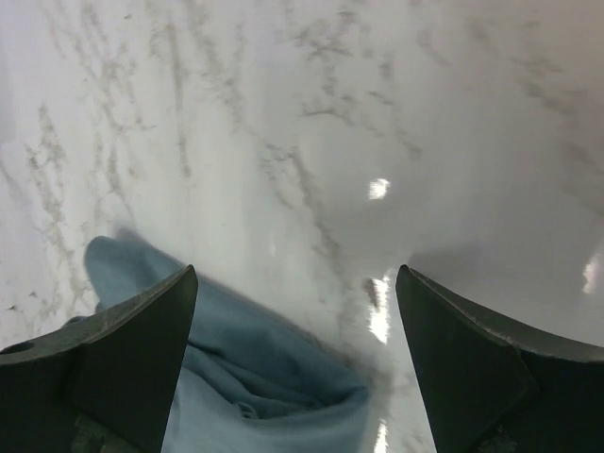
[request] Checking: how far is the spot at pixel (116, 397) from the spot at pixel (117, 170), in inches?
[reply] 7.6 inches
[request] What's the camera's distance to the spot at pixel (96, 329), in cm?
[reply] 8.7 centimeters
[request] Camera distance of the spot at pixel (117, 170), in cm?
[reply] 24.3 centimeters
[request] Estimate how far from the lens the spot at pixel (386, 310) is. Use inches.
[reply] 6.3 inches
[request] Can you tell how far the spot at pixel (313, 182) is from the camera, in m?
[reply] 0.167 meters
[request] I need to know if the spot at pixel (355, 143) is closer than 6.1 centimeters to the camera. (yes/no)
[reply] no
